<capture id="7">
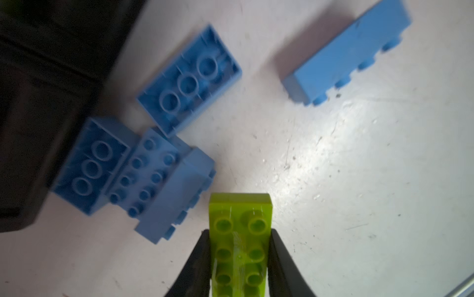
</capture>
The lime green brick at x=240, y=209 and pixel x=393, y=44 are 121 mm apart.
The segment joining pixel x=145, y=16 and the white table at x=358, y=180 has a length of 202 mm.
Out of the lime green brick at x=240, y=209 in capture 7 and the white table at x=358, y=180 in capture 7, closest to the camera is the lime green brick.
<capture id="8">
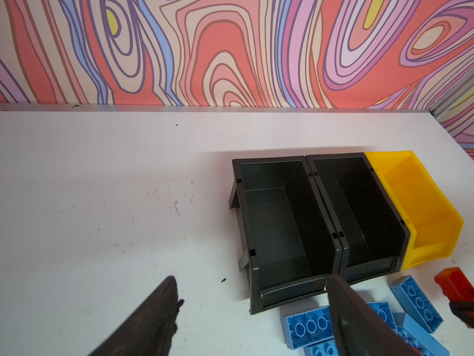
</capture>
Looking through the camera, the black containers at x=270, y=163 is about 296 mm away.
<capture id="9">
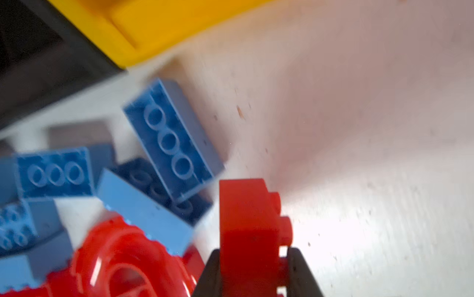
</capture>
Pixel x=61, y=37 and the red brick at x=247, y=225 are 122 mm apart.
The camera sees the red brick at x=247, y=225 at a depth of 80 mm.
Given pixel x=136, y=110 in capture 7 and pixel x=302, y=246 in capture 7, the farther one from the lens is pixel x=302, y=246 in capture 7.
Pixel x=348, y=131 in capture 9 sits 142 mm from the camera.
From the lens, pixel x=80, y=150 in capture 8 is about 354 mm away.
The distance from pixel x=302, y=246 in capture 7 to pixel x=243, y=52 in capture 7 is 163 mm.
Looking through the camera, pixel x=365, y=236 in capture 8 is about 337 mm away.
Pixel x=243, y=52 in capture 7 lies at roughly 121 mm from the camera.
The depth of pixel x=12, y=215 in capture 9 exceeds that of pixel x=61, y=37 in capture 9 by 77 mm.
